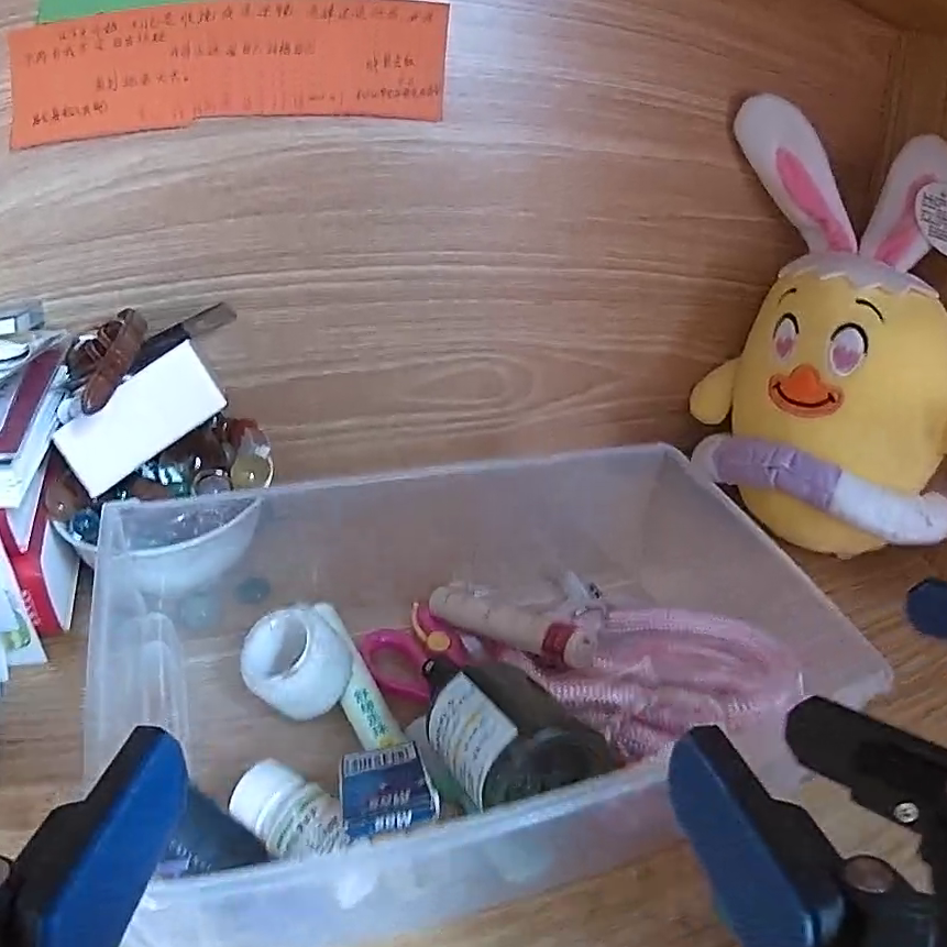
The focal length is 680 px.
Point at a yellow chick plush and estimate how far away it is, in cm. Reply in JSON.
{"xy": [841, 395], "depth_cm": 30.4}
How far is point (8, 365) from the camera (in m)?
0.203
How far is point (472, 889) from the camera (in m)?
0.183
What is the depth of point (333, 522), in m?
0.277
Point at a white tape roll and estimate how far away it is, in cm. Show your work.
Location: (292, 658)
Edge pixels: (251, 627), (342, 695)
Span in pixels = √((342 - 251)² + (695 - 627)²) = 114 px
Physical span ≈ 4.4 cm
Distance from the camera = focal length × physical span / span in pixels = 680 × 4.4 / 114 = 26.2 cm
